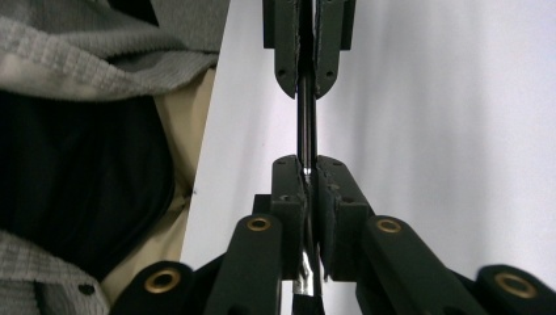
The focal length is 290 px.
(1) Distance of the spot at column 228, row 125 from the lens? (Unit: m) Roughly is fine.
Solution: 0.21m.
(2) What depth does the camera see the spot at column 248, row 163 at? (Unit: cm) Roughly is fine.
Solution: 20cm.
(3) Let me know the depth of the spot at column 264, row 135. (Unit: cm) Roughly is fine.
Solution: 21cm.
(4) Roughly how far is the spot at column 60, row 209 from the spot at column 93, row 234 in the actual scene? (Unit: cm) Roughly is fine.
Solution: 4cm.
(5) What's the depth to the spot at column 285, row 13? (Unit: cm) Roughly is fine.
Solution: 9cm.
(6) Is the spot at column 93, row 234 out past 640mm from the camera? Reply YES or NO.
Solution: NO.
